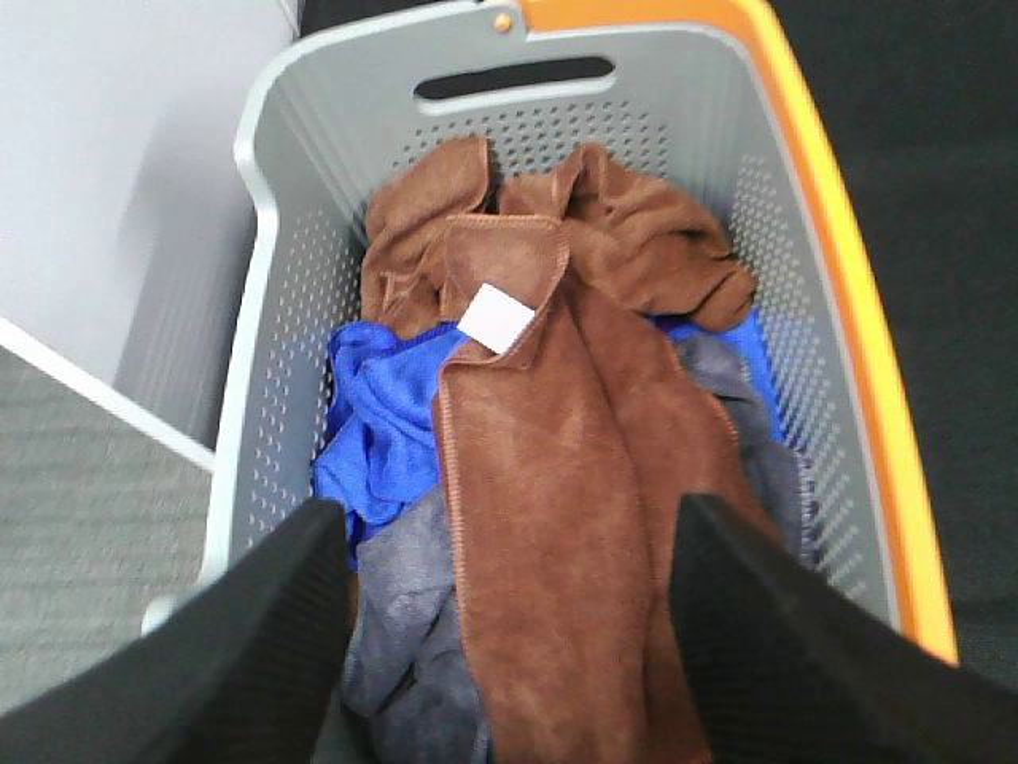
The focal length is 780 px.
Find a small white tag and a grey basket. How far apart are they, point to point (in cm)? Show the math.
Small white tag: at (497, 314), depth ~ 38.0 cm
Grey basket: at (288, 209), depth ~ 41.6 cm
Offset across the image ~ 12.4 cm
Depth offset = 41.6 - 38.0 = 3.6 cm
Total distance = sqrt(offset across the image**2 + depth offset**2) = sqrt(12.4**2 + 3.6**2) = 12.9 cm
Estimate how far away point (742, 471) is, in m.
0.36
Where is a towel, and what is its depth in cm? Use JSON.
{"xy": [557, 511], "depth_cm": 36.5}
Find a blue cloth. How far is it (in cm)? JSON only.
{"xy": [382, 424], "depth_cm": 42.1}
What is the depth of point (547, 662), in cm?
31.6
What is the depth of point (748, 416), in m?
0.41
